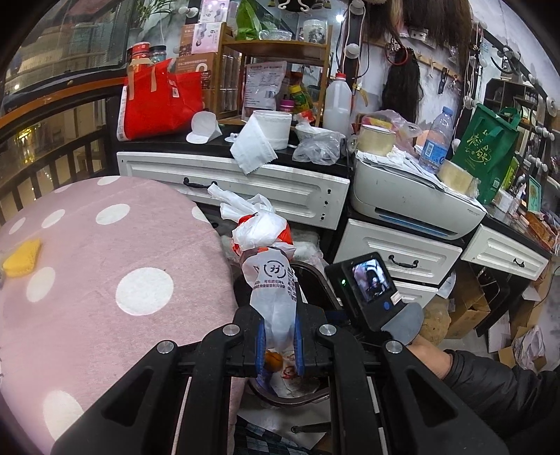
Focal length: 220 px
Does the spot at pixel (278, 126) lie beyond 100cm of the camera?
No
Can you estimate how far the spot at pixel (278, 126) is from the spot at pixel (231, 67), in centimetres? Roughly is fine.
55cm
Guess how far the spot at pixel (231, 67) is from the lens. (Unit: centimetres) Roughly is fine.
It's roughly 70cm from the lens.
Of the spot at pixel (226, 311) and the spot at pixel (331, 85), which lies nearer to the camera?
The spot at pixel (226, 311) is closer.
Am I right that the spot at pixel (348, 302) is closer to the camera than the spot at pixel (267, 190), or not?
Yes
